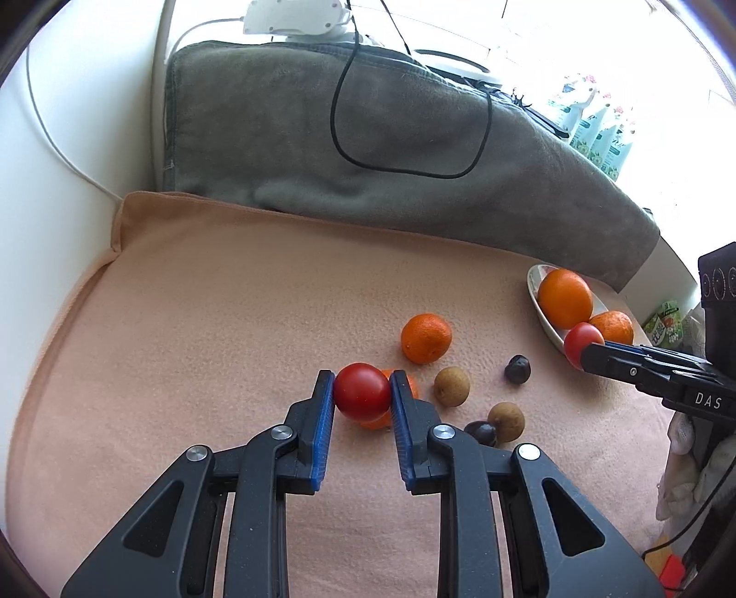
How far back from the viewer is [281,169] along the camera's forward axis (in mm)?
262

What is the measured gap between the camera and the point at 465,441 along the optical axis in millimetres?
72

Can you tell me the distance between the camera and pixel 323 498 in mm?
122

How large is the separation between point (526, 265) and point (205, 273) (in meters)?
0.390

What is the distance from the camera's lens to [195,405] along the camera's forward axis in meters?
0.138

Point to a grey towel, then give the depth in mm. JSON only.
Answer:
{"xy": [368, 138], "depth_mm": 232}

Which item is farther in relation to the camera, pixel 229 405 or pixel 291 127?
pixel 291 127

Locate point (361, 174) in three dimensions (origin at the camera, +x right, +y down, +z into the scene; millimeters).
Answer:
(-2, -133, 264)

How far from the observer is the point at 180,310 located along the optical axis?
0.594ft

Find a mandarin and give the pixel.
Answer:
(376,422)

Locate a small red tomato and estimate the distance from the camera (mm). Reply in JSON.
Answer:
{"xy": [361, 391], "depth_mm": 105}

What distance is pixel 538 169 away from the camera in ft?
0.814

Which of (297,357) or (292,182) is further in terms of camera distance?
(292,182)

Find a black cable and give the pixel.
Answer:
(405, 171)

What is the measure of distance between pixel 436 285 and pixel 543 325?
0.125 meters

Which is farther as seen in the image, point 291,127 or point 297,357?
point 291,127

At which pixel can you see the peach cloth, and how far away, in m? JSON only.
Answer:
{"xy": [207, 299], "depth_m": 0.195}

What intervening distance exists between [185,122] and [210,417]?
28.0 centimetres

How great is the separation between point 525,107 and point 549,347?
1.156 feet

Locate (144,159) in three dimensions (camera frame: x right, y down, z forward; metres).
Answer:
(-0.240, -0.160, 0.209)

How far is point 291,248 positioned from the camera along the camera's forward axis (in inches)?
10.24

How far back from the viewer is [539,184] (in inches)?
10.32
